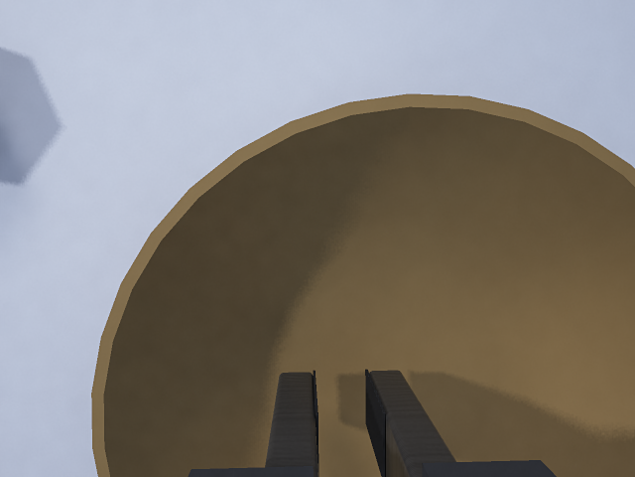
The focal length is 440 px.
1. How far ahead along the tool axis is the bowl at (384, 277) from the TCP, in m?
0.012m
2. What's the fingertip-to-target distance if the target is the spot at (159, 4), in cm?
13.0cm
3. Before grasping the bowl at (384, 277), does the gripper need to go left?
no
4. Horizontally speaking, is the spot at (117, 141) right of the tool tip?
no
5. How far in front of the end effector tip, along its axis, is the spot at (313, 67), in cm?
1.4cm
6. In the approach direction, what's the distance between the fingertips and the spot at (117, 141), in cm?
1.6cm
